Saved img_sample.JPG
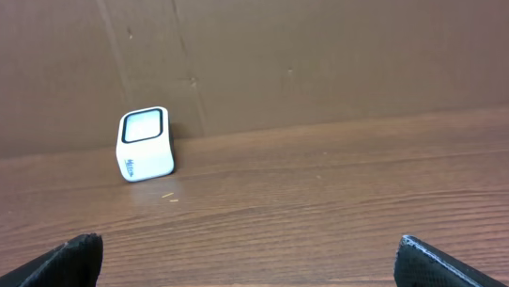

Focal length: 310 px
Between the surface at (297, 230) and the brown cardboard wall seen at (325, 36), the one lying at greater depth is the brown cardboard wall seen at (325, 36).
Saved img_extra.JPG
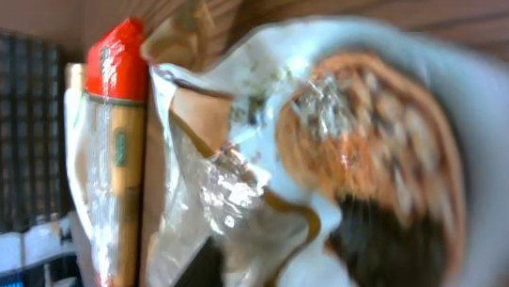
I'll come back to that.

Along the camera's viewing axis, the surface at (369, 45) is 90 mm out.
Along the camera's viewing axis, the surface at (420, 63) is 79 mm out.
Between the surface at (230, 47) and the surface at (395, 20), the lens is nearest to the surface at (395, 20).
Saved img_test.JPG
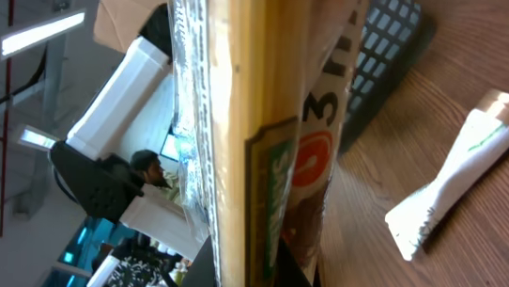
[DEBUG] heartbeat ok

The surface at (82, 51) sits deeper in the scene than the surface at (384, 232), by 3498 mm.
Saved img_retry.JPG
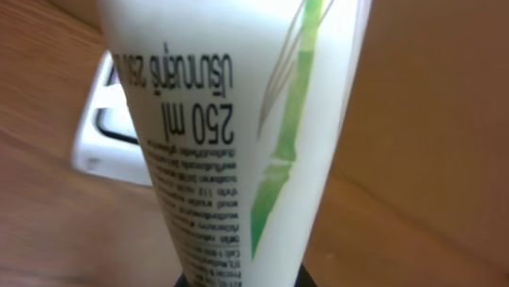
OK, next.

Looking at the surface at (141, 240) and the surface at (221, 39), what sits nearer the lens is the surface at (221, 39).
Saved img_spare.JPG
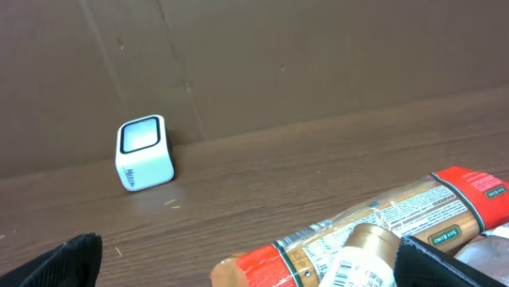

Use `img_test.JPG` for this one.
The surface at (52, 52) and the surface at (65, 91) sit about 546 mm from each other.
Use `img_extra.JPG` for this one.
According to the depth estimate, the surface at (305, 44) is 106 mm from the camera.
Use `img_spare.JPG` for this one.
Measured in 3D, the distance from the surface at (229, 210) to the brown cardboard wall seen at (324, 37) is 353 mm.
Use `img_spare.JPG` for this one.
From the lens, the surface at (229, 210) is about 419 mm away.
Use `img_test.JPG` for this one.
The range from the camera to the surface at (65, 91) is 4133 mm.
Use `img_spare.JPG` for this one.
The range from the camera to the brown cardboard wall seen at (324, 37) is 554 mm.
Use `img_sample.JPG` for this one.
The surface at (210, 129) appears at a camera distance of 652 mm.
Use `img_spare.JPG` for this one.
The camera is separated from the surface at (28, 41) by 575 mm.
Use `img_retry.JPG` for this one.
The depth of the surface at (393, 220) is 496 mm.
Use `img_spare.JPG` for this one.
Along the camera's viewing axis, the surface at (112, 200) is 508 mm out.
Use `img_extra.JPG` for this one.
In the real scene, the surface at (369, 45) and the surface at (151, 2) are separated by 214 mm, point to point.
